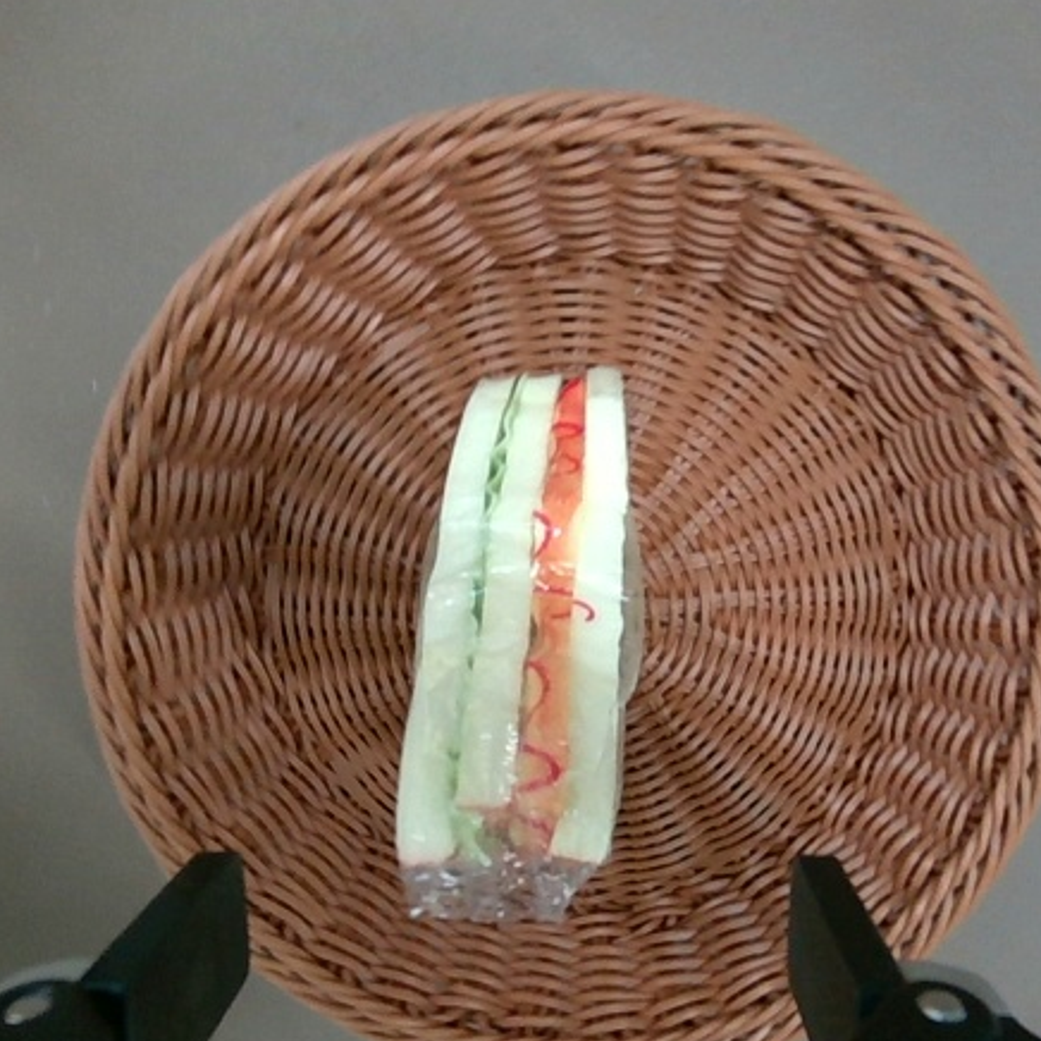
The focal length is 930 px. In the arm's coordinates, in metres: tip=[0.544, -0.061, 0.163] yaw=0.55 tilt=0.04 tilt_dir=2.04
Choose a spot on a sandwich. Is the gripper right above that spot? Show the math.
Sandwich: at (524, 645)
Spot straight below the gripper: (536, 791)
Error right in the picture ≈ -0.004 m
Error up in the picture ≈ 0.027 m
Picture right, in the arm's axes = (cos(yaw), sin(yaw)) = (cos(0.55), sin(0.55)) = (0.853, 0.523)
Picture up, in the arm's axes = (-sin(yaw), cos(yaw)) = (-0.523, 0.853)
Move = error right × picture right + error up × picture up = -0.004 × (0.853, 0.523) + 0.027 × (-0.523, 0.853) = (-0.018, 0.021) m
New position = tip + move = (0.544, -0.061) + (-0.018, 0.021) = (0.526, -0.040) m
Distance to move = √((-0.018)² + 0.021²) = 0.028 m
Lined up (within 0.02 m)? 0.028 ≥ 0.02, so no
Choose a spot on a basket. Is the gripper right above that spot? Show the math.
Basket: at (848, 466)
Spot straight below the gripper: (536, 791)
Error right in the picture ≈ 0.097 m
Error up in the picture ≈ 0.068 m
Picture right, in the arm's axes = (cos(yaw), sin(yaw)) = (cos(0.55), sin(0.55)) = (0.853, 0.523)
Picture up, in the arm's axes = (-sin(yaw), cos(yaw)) = (-0.523, 0.853)
Move = error right × picture right + error up × picture up = 0.097 × (0.853, 0.523) + 0.068 × (-0.523, 0.853) = (0.047, 0.109) m
New position = tip + move = (0.544, -0.061) + (0.047, 0.109) = (0.591, 0.048) m
Distance to move = √(0.047² + 0.109²) = 0.119 m
Lined up (within 0.02 m)? 0.119 ≥ 0.02, so no
